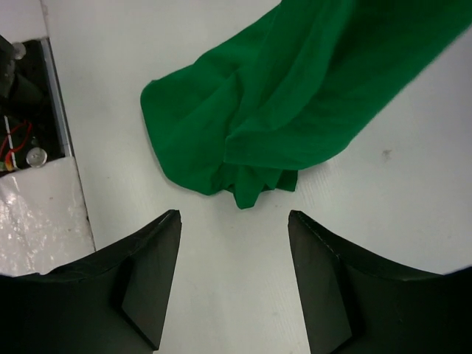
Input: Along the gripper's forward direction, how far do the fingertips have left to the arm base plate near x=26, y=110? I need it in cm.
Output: 25.9
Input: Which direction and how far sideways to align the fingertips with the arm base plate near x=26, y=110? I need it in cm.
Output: left 30.2
